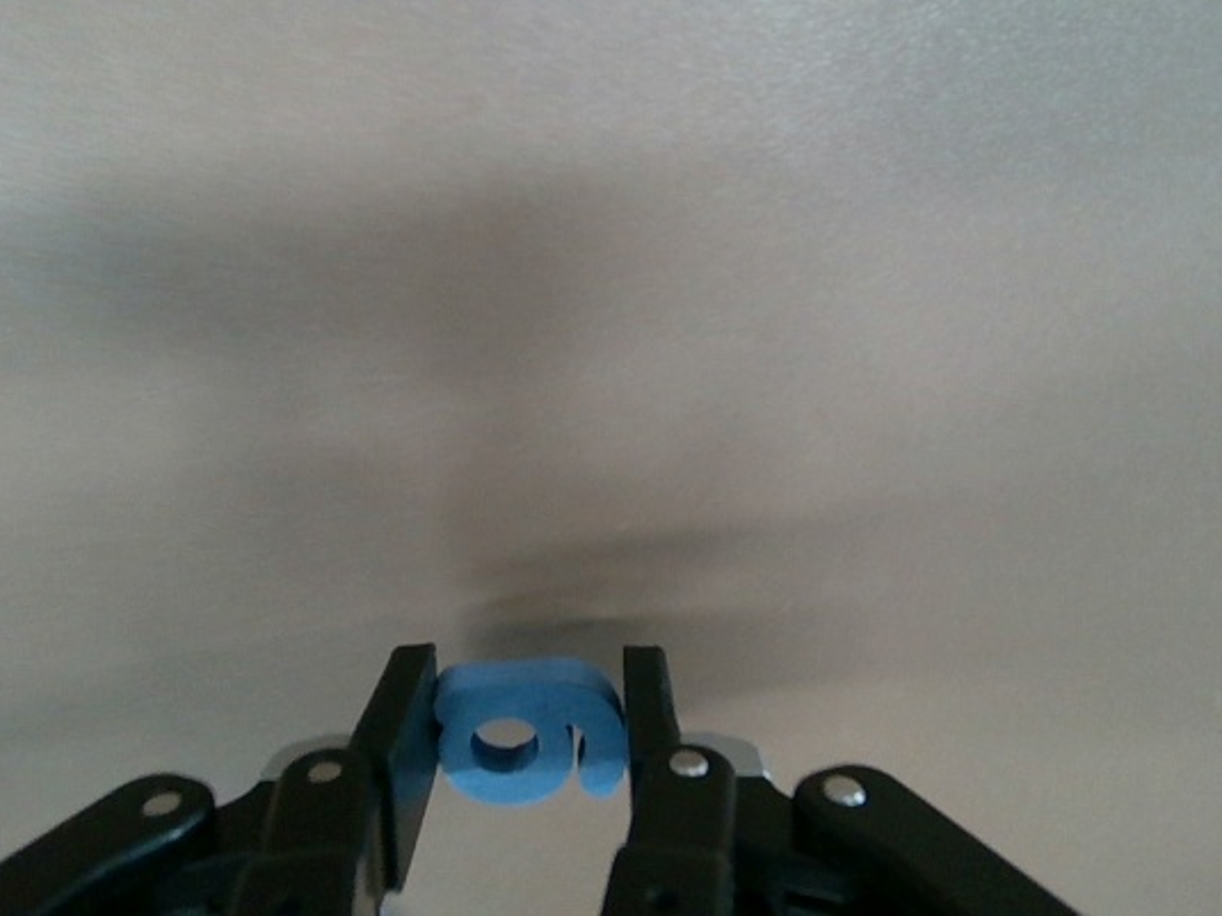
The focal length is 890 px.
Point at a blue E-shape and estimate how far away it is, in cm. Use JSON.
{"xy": [567, 700], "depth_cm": 13.9}
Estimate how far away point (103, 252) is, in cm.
14.7
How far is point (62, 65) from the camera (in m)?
0.140
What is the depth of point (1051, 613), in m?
0.168
